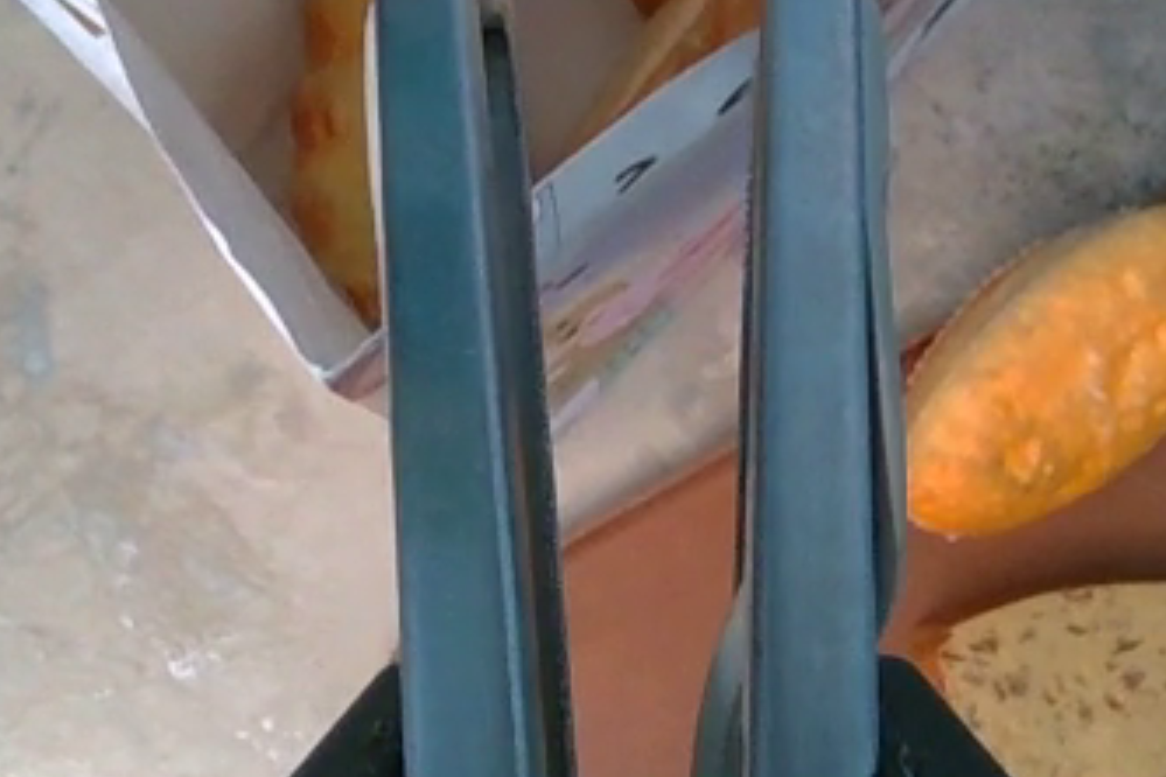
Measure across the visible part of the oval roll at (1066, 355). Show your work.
True span ≈ 5.9 cm
Edges: (1004, 277), (1143, 453)
Span in pixels = √((1143 − 1004)² + (453 − 277)²) = 224 px
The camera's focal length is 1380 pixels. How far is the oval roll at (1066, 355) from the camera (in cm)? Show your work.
Depth = focal length × true span / span in pixels = 1380 × 5.9 / 224 = 36.3 cm
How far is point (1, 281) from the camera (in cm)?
41.7
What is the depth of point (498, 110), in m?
0.101
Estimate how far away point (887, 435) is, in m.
0.089
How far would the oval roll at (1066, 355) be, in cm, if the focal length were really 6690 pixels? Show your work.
Depth = focal length × true span / span in pixels = 6690 × 5.9 / 224 = 176.2 cm
